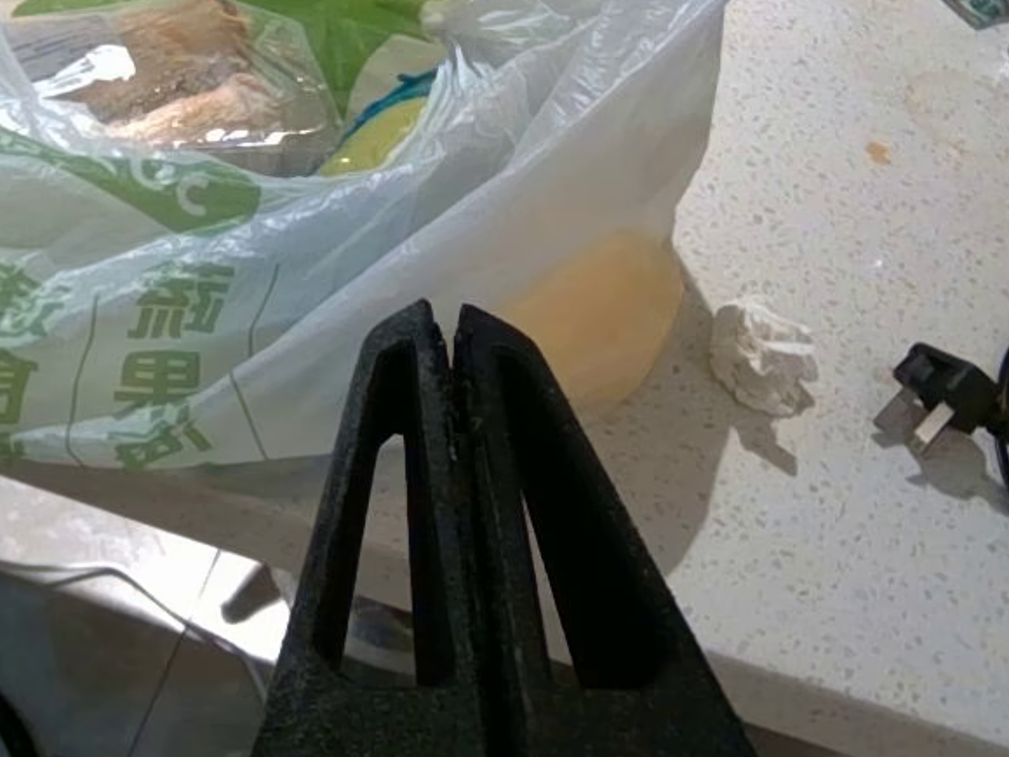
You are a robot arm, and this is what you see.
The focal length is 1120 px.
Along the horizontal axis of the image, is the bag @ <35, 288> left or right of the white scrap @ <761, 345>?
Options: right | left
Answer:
left
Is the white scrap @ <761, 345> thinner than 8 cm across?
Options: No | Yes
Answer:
Yes
